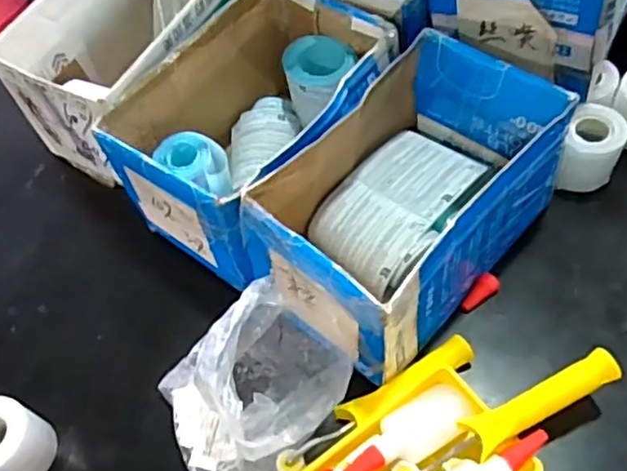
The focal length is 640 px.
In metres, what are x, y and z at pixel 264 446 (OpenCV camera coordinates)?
(-0.038, 0.163, 0.494)

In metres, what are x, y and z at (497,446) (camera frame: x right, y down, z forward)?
(0.146, 0.168, 0.518)

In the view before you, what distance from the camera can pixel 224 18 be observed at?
65.0 centimetres

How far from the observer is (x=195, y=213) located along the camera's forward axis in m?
0.568

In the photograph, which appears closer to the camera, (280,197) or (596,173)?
(280,197)

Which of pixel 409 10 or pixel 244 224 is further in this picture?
pixel 409 10

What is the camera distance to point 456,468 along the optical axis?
0.520m

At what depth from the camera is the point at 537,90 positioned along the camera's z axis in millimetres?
564

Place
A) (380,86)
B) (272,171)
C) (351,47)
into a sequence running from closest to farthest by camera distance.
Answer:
1. (272,171)
2. (380,86)
3. (351,47)

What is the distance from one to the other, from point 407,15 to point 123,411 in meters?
0.465

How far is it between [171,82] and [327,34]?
0.559 feet

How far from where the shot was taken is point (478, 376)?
0.598 m

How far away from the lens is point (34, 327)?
26.22 inches

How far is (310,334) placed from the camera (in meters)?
0.568

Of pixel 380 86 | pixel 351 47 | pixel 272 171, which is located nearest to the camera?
pixel 272 171

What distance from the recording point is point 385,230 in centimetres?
61.6

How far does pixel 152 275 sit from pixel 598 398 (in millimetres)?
442

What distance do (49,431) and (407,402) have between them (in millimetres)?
324

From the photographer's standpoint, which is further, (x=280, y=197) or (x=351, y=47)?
(x=351, y=47)

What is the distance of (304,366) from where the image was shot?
1.888 feet

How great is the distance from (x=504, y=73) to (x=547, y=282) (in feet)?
0.669

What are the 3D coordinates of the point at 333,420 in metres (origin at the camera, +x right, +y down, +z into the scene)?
(0.017, 0.163, 0.567)

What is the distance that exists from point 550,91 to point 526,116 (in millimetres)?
36
